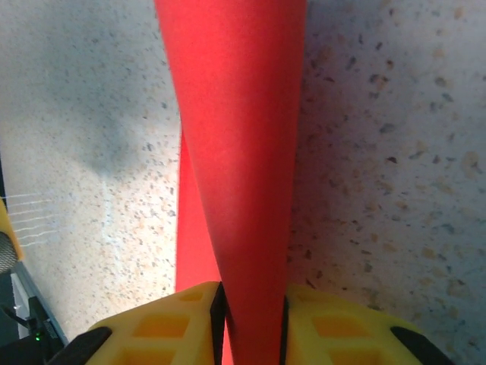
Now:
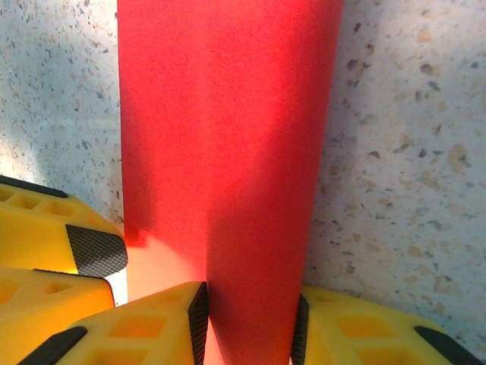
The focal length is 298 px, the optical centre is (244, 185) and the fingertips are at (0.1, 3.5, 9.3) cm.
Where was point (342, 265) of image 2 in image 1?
[360, 263]
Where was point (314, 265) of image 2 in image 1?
[335, 262]
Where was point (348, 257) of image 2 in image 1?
[366, 256]
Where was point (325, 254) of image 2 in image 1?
[345, 252]
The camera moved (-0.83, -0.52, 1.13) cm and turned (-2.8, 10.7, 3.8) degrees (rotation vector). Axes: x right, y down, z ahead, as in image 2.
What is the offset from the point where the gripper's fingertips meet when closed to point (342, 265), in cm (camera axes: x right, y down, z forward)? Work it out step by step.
Same point in image 1: (360, 263)
Lens distortion: small
With the camera's turn undone = (360, 263) rotated by (2.8, -10.7, -3.8) degrees = (303, 238)
Disparity in x = 303 - 342 = -39 px
Pixels from centre = 303 - 244 = 59 px
Depth = (focal length × move right - pixels from centre × move ahead) / disparity = (298 × (-0.83) - 59 × 1.13) / (-39) = (-247.34 - 66.67) / (-39) = -314.01 / (-39) = 8.1 cm
Right of the camera = (x - centre x) × depth / focal length = (342 - 244) × 8.1 / 298 = 2.7 cm
Down from the camera = (y - centre y) × depth / focal length = (265 - 185) × 8.1 / 298 = 2.2 cm
From the fingertips = (right, down, depth) - fingertips = (2.7, 2.2, 8.1) - (0.1, 3.5, 9.3) = (2.6, -1.3, -1.2) cm
Is that point where the fingertips would close? maybe
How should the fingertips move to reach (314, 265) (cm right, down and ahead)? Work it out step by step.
Same point in image 1: (335, 262)
Lens distortion: small
With the camera's turn undone = (335, 262) rotated by (2.8, -10.7, -3.8) degrees = (280, 240)
Disparity in x = 280 - 314 = -34 px
Pixels from centre = 280 - 244 = 36 px
Depth = (focal length × move right - pixels from centre × move ahead) / disparity = (298 × (-0.83) - 36 × 1.13) / (-34) = (-247.34 - 40.68) / (-34) = -288.02 / (-34) = 8.5 cm
Right of the camera = (x - centre x) × depth / focal length = (314 - 244) × 8.5 / 298 = 2.0 cm
Down from the camera = (y - centre y) × depth / focal length = (265 - 185) × 8.5 / 298 = 2.3 cm
From the fingertips = (right, down, depth) - fingertips = (2.0, 2.3, 8.5) - (0.1, 3.5, 9.3) = (1.9, -1.2, -0.8) cm
Is that point where the fingertips would close? maybe
